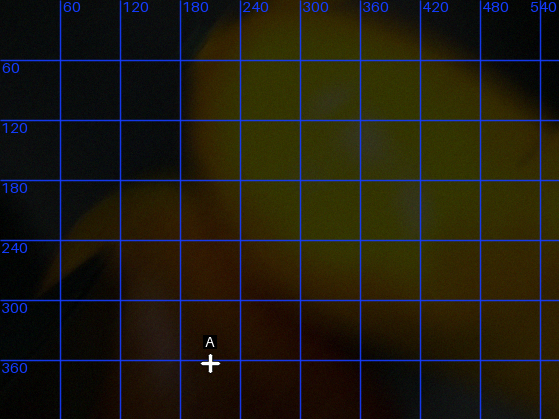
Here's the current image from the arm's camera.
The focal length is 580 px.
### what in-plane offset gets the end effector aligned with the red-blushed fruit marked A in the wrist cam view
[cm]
2 cm left and 1 cm down

